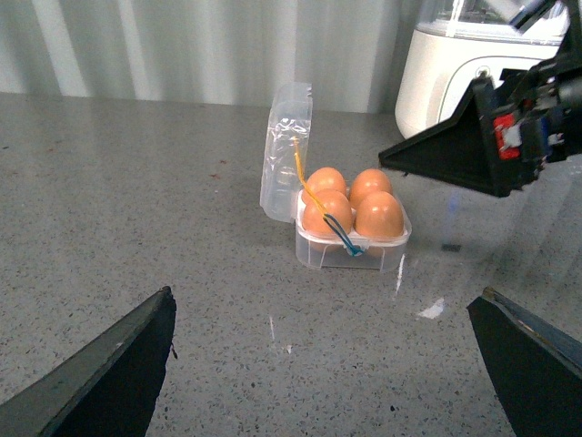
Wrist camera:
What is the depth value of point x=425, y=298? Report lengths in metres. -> It's about 0.297 m away.
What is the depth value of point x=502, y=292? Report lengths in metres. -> It's about 0.307 m away.
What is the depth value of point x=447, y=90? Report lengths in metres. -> It's about 0.464 m away.
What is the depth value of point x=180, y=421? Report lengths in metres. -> It's about 0.203 m away.
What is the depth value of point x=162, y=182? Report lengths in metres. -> It's about 0.446 m away.
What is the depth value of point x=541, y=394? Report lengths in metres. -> It's about 0.077 m away.
